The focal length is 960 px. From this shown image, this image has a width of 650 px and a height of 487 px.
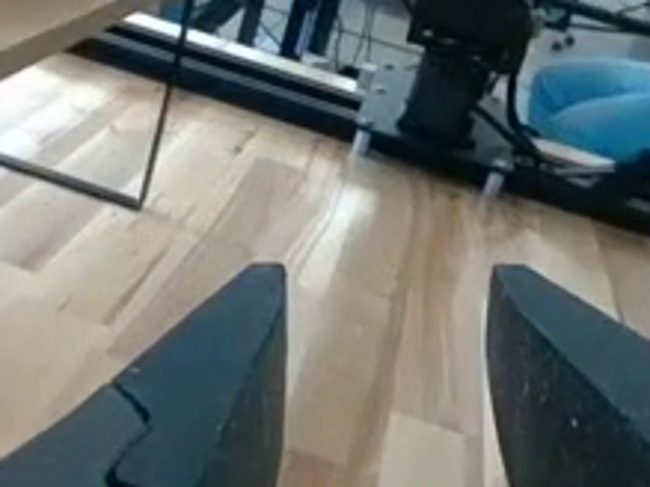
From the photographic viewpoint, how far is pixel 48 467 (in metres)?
0.063

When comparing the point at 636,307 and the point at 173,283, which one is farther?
the point at 636,307

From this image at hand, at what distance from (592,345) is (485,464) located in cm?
35.5

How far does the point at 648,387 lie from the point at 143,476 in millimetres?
40

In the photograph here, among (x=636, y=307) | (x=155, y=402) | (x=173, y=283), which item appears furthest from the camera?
(x=636, y=307)

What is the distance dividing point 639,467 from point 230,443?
0.029m

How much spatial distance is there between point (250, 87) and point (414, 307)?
298 millimetres

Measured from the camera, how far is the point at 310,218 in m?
0.611

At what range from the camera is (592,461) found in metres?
0.079

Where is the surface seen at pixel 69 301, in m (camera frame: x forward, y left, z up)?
(0.452, 0.119, -0.026)

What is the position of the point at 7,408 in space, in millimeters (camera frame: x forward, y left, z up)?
(373, 122, -62)

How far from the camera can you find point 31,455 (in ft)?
0.216

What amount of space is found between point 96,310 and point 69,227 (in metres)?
0.080

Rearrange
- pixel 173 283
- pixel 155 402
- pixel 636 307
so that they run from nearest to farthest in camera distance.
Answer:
pixel 155 402
pixel 173 283
pixel 636 307

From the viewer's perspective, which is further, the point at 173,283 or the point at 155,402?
the point at 173,283

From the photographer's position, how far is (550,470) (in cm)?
8.8

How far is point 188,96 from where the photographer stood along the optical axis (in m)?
0.754

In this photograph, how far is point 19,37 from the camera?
307 mm

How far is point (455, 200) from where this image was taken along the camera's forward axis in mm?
710

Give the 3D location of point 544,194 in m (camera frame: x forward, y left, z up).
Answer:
(0.754, -0.171, 0.039)

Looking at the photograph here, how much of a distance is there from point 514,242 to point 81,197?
0.296 metres

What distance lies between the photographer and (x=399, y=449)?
1.378ft
